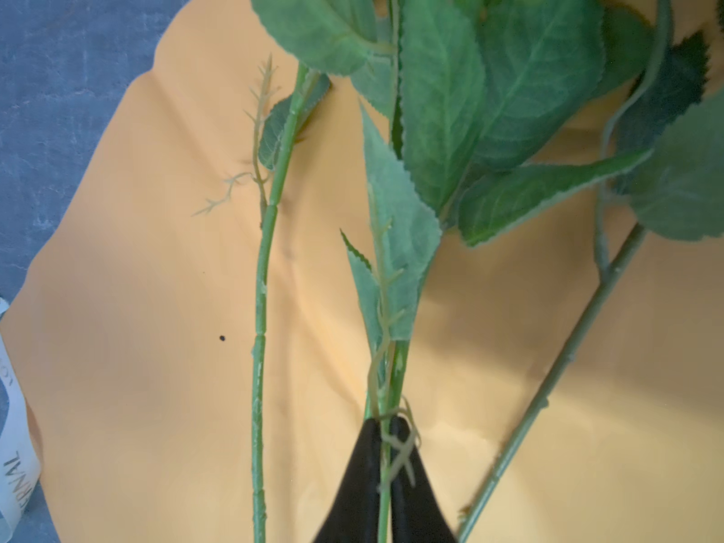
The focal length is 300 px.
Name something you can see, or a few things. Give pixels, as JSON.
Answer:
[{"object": "pale printed ribbon", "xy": [6, 447]}]

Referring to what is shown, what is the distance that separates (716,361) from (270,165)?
0.182 meters

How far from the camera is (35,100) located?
25.1cm

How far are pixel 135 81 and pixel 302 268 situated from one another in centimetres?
16.7

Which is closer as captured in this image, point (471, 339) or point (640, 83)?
point (640, 83)

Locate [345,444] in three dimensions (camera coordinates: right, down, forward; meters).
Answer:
(-0.007, 0.077, 0.149)

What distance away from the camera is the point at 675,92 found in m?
0.081

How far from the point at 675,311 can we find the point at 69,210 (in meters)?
0.352

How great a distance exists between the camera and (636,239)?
0.317 feet

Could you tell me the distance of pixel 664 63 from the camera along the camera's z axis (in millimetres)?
83

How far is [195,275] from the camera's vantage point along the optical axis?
0.185 metres

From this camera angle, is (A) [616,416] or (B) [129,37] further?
(B) [129,37]

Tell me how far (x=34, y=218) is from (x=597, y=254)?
0.375 meters

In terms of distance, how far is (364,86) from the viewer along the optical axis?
9.5 centimetres

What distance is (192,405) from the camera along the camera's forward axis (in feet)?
0.627

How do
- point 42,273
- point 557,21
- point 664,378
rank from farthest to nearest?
point 42,273, point 664,378, point 557,21

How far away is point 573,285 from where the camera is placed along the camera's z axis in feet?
0.348

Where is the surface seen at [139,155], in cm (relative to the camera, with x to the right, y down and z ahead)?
(-14.1, -7.0, 20.2)
